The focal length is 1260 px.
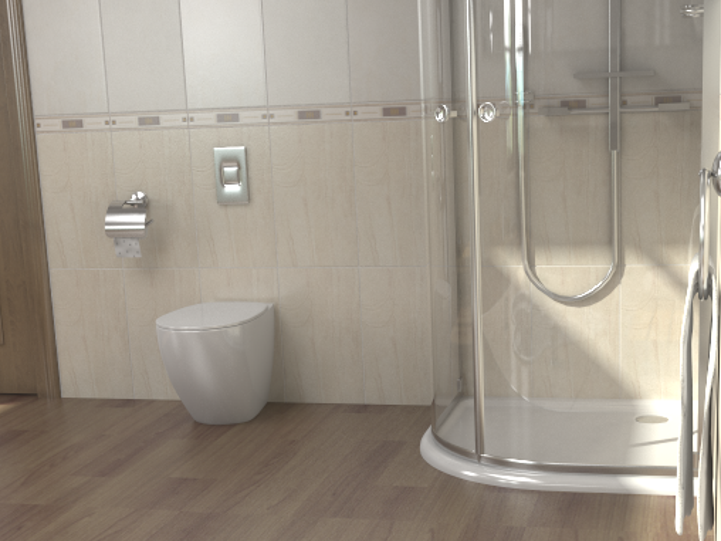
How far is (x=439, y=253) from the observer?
145 inches

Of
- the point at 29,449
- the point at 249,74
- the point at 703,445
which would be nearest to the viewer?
the point at 703,445

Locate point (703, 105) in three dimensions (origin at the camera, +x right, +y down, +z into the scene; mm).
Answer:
(878, -419, 3258)

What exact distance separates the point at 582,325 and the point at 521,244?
28 centimetres

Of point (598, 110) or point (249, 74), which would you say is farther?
point (249, 74)

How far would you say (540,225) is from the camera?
3.41 m

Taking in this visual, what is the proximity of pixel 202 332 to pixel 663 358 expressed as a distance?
1522 mm

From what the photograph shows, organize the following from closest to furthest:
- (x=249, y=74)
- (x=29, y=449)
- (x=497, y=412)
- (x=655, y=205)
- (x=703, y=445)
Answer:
(x=703, y=445)
(x=655, y=205)
(x=497, y=412)
(x=29, y=449)
(x=249, y=74)

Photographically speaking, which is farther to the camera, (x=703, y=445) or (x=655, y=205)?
(x=655, y=205)

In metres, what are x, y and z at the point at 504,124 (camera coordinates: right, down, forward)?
(0.39, -0.39, 3.42)

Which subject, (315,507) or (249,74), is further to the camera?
(249,74)

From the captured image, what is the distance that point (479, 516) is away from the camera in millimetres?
3301

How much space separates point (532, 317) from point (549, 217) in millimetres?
277

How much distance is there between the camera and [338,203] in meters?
4.45

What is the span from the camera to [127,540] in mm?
3240

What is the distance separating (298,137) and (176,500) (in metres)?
1.47

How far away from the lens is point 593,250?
3.38 meters

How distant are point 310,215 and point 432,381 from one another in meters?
0.92

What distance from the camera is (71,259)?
4753 millimetres

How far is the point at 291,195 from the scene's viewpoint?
449 cm

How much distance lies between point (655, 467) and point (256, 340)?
1.47 metres

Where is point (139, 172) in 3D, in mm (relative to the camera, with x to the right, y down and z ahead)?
(-803, -354, 4629)

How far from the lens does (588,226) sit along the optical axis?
3.38 meters
